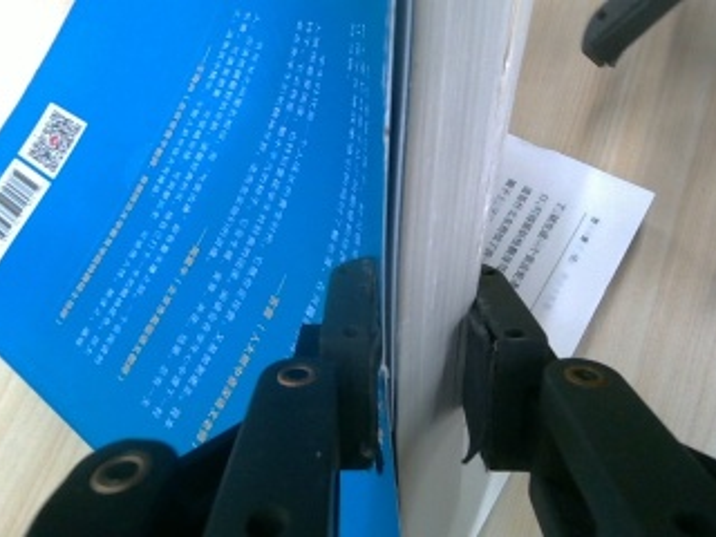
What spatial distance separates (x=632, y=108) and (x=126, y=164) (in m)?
0.226

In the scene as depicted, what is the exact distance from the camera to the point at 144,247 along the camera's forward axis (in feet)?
0.712

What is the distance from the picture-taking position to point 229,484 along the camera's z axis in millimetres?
50

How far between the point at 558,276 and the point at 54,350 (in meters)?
0.216

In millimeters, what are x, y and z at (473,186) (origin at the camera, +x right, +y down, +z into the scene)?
(19, -13, 78)

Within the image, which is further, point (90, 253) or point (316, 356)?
point (90, 253)

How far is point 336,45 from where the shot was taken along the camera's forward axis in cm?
21.1

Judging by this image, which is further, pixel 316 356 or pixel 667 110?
pixel 667 110

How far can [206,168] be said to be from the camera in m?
0.219

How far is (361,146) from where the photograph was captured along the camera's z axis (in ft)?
0.657

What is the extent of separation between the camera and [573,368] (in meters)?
0.068

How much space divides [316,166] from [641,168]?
133mm

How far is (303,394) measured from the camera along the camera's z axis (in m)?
0.065

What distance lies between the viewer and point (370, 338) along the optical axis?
0.078m

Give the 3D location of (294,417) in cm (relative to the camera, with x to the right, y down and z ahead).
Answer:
(-0.8, 1.9, 6.0)

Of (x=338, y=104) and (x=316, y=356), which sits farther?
(x=338, y=104)

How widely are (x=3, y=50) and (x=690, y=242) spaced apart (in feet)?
1.129

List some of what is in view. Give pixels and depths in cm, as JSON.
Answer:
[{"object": "blue back cover", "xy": [195, 177], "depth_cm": 21.9}, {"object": "printed page", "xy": [564, 236], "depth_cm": 19.2}]
